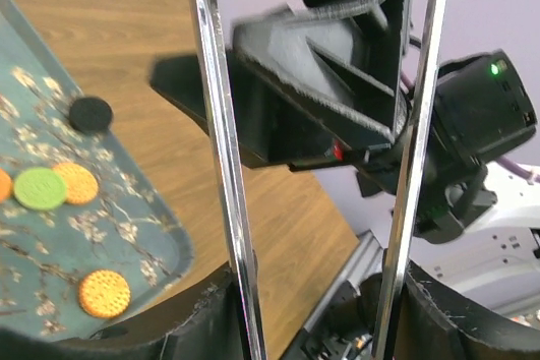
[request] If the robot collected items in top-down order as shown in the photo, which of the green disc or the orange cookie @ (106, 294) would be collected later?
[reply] The orange cookie
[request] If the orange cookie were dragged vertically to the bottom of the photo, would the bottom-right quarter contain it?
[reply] No
